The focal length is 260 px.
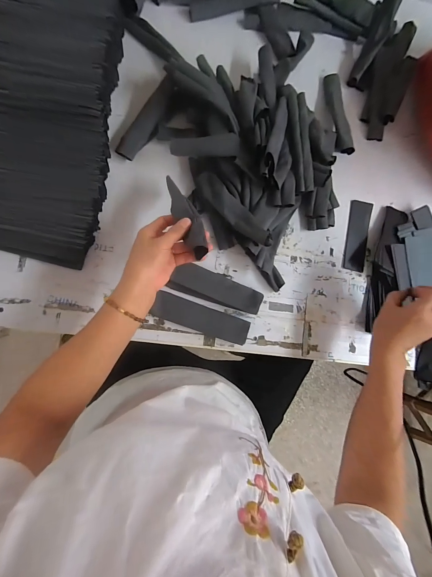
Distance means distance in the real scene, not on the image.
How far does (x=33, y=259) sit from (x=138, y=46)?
473 mm

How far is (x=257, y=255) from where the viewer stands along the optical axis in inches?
18.94

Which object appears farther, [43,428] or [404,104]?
[404,104]

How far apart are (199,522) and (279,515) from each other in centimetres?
7.5

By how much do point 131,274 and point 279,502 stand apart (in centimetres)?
30.1

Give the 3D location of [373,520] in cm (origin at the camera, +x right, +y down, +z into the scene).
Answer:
(18.8, 27.7, 31.3)

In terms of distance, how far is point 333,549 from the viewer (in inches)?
9.79

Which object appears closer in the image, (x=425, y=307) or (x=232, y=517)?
(x=232, y=517)

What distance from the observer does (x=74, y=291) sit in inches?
18.35

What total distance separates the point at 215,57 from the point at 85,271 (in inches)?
20.15

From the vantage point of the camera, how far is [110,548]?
17.2 cm

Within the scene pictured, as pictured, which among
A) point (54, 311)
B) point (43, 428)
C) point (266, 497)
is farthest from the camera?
point (54, 311)

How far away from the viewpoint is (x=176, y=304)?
0.481 m

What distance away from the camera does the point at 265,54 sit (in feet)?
1.675

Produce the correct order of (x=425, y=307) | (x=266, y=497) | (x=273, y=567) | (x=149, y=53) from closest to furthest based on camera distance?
1. (x=273, y=567)
2. (x=266, y=497)
3. (x=425, y=307)
4. (x=149, y=53)

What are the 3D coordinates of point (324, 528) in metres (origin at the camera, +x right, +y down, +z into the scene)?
(0.111, 0.244, 0.266)

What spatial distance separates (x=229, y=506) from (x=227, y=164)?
18.99 inches

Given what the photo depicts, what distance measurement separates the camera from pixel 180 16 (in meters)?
0.542

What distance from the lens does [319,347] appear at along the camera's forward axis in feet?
1.728

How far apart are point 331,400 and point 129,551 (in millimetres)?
1360

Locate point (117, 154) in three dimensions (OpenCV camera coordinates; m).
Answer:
(-0.187, -0.255, 0.496)

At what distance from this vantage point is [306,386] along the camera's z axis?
4.348 feet

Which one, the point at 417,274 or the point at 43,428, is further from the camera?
the point at 417,274
